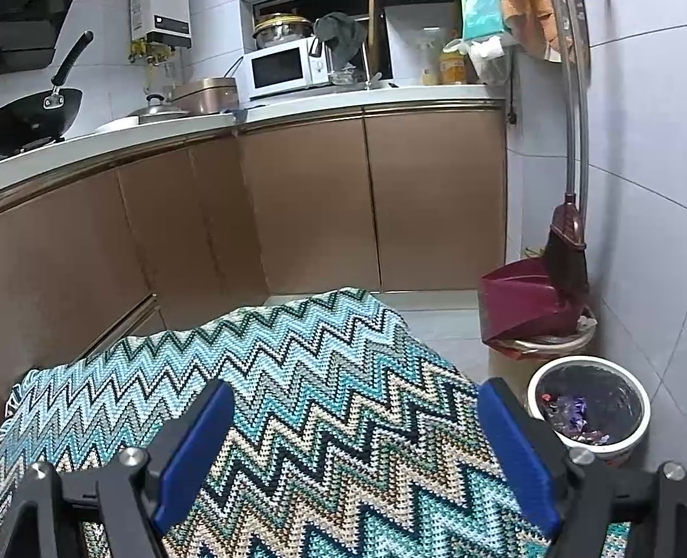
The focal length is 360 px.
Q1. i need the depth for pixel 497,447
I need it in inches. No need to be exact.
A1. Estimated at 4 inches.

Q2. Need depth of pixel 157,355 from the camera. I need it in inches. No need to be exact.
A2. Somewhere near 18 inches.

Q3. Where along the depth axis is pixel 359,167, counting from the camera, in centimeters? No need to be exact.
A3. Maybe 115 centimeters.

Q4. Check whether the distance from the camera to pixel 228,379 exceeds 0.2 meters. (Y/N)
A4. Y

